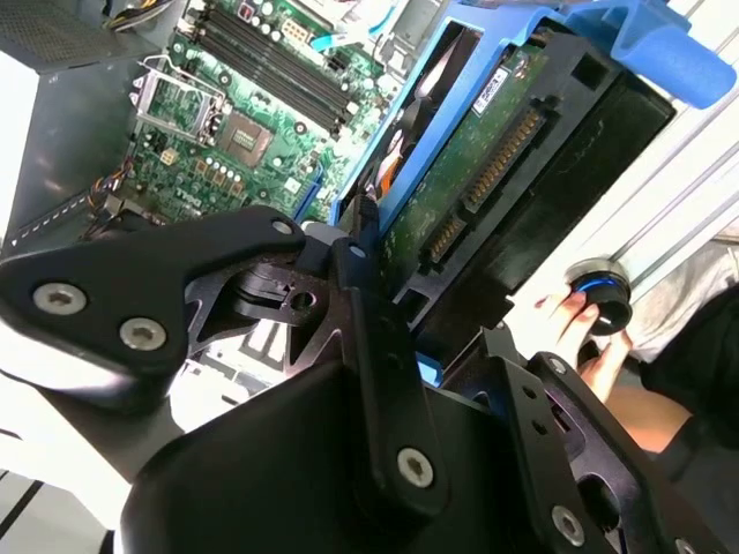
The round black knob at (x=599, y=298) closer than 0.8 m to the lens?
Yes.
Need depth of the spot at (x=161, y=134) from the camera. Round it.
Estimated at 0.41 m.
